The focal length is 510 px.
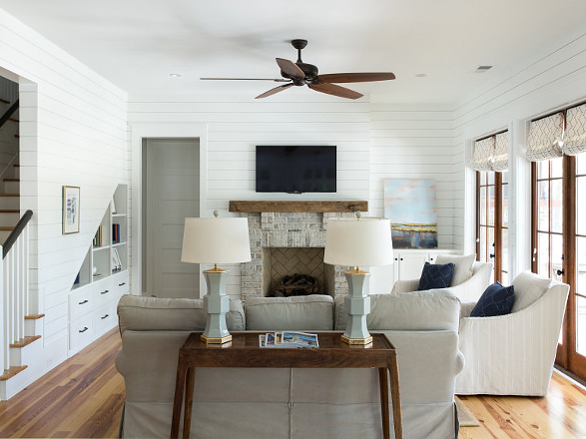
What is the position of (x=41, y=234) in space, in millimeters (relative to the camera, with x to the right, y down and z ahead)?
(-2135, 131, 4295)

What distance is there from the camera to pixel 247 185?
6.52 metres

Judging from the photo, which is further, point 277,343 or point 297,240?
point 297,240

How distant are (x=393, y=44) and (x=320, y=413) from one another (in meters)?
3.25

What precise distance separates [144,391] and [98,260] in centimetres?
344

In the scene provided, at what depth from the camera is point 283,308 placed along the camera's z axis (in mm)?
2916

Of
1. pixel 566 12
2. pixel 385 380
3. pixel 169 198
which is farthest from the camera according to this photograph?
pixel 169 198

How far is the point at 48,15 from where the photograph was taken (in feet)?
12.6

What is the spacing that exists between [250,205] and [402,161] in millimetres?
2312

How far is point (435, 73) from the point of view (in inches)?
215

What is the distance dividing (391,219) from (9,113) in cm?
482

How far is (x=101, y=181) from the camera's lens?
568cm

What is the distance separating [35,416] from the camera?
11.1ft

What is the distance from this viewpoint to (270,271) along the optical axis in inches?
265

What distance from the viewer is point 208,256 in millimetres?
2767

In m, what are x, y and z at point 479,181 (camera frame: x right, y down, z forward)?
(2.40, -0.49, 6.51)

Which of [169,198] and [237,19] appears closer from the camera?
[237,19]

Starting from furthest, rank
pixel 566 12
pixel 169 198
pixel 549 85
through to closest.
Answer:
pixel 169 198 > pixel 549 85 > pixel 566 12

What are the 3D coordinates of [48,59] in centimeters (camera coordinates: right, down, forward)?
(-216, -141, 446)

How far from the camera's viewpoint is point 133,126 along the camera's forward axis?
652 cm

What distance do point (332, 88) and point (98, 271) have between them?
343 cm

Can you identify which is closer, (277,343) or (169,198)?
(277,343)

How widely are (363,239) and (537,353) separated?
1.90 metres
